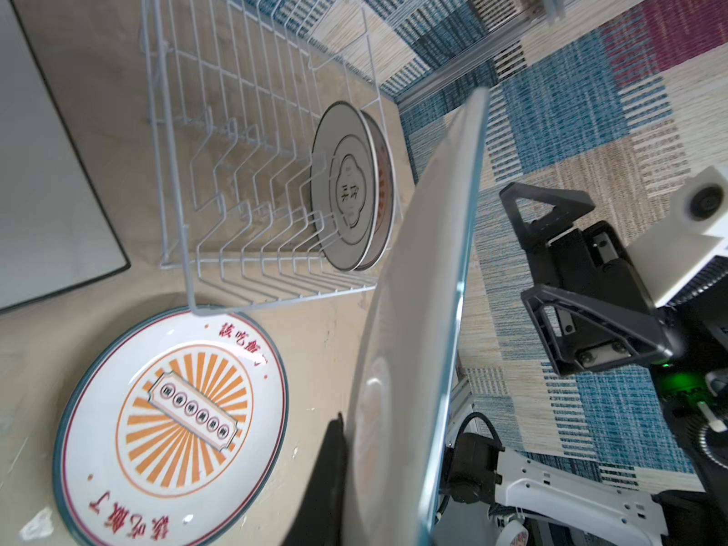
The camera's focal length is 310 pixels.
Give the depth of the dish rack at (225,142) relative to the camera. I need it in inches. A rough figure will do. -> approx. 15 inches
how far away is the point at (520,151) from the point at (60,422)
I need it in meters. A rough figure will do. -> approx. 0.84 meters
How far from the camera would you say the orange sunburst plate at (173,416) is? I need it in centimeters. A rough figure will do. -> approx. 29 centimeters
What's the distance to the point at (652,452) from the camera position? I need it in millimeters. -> approx. 622 millimeters
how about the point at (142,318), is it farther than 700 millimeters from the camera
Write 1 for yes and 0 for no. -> 0
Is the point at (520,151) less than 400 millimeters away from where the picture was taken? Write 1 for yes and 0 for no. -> 0
